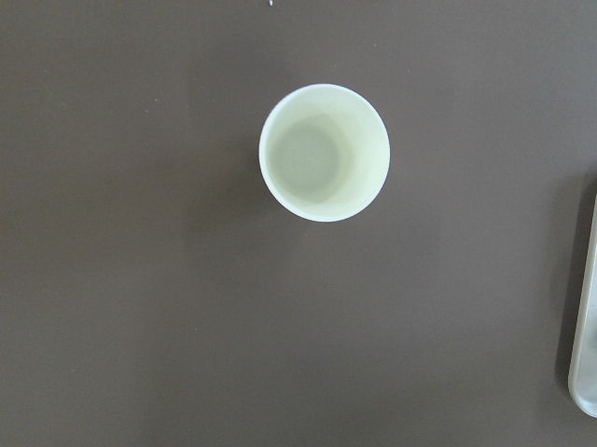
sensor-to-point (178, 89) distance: 12.3 inches
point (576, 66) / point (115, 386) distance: 17.4 inches
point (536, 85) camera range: 13.6 inches
